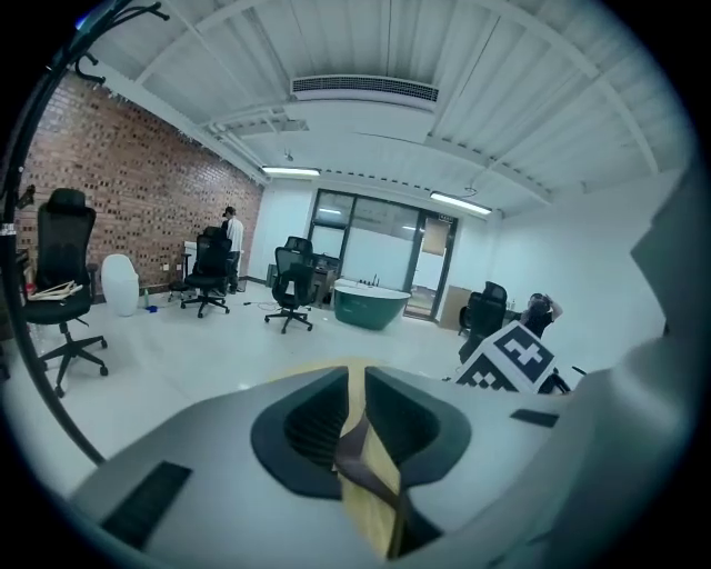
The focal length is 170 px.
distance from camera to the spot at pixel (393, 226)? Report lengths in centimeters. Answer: 575.3
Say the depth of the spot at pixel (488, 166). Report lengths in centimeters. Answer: 260.4
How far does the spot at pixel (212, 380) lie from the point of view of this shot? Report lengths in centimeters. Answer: 142.3
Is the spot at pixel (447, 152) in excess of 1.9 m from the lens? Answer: yes
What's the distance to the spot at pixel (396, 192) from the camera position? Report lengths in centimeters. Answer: 518.3
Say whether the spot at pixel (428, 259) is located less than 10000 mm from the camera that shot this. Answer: yes
